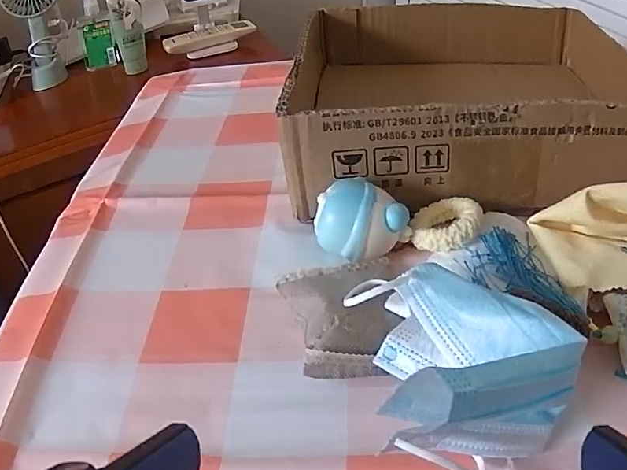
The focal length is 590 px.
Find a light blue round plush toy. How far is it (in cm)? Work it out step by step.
Location: (360, 222)
Opposite edges: (318, 200), (396, 243)
Apparent size = √((396 - 318)² + (243 - 200)²) = 89 px
Actual size ≈ 4.8 cm
Distance = focal length · actual size / apparent size = 590 · 4.8 / 89 = 31.8 cm
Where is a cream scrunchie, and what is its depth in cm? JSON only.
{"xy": [452, 222], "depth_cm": 34.6}
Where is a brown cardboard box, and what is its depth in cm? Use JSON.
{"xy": [514, 109], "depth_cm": 31.3}
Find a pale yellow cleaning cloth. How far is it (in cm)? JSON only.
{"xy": [601, 240], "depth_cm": 32.7}
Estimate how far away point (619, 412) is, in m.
0.254
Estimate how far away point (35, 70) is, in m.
0.685
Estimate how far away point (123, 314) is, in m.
0.305
